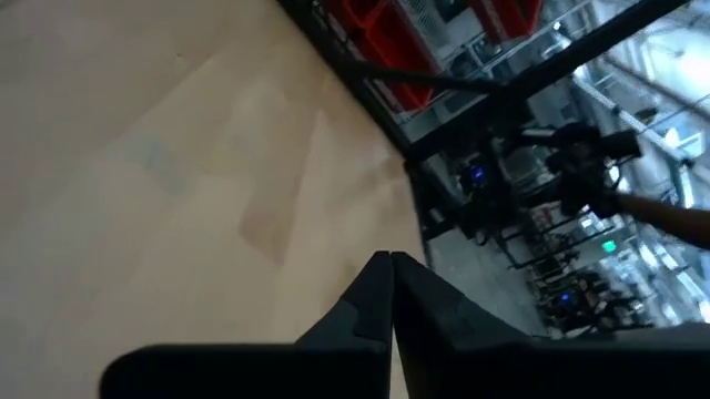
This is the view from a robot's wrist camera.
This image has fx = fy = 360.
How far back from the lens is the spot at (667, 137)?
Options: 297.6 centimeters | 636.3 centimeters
297.6 centimeters
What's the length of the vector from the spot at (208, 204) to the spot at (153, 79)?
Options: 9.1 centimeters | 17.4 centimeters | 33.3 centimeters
9.1 centimeters
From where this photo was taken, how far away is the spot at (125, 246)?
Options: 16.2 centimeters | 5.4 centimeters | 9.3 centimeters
16.2 centimeters
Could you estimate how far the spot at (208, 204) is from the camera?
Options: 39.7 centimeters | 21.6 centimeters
21.6 centimeters
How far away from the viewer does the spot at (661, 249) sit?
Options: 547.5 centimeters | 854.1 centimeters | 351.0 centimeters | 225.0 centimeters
351.0 centimeters
